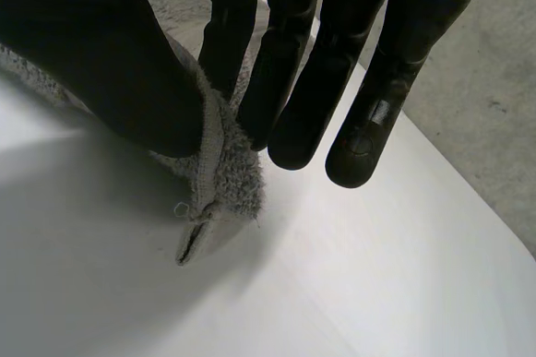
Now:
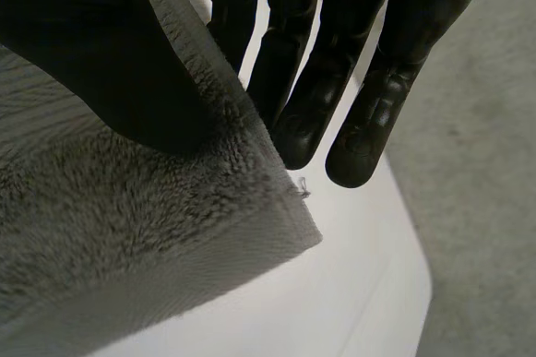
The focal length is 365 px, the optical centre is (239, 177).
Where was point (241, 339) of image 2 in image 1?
[425, 318]
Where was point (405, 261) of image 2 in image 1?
[498, 237]
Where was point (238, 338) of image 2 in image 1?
[422, 316]
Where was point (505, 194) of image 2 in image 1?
out of view
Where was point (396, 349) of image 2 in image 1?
out of view
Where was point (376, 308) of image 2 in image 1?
[503, 282]
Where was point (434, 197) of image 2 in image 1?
[497, 170]
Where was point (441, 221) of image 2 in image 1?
[514, 191]
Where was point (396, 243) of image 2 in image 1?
[482, 222]
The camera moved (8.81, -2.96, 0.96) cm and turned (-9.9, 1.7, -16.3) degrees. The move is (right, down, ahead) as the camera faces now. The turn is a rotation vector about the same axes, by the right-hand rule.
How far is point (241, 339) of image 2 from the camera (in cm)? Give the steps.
In image 1: (425, 318)
Lens distortion: small
Corrected for the turn = (425, 318) rotated by (9.9, -1.7, 16.3) degrees = (366, 290)
Shift in x = 366 - 241 = 125 px
Pixels from centre = 366 - 239 = 127 px
Depth = (focal length × move right - pixels from centre × move ahead) / shift = (365 × 8.81 - 127 × 0.96) / 125 = (3215.65 - 121.92) / 125 = 3093.73 / 125 = 24.7 cm
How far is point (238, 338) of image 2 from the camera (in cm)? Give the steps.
In image 1: (422, 316)
Lens distortion: small
Corrected for the turn = (422, 316) rotated by (9.9, -1.7, 16.3) degrees = (364, 287)
Shift in x = 364 - 238 = 126 px
Pixels from centre = 364 - 239 = 125 px
Depth = (focal length × move right - pixels from centre × move ahead) / shift = (365 × 8.81 - 125 × 0.96) / 126 = (3215.65 - 120) / 126 = 3095.65 / 126 = 24.6 cm
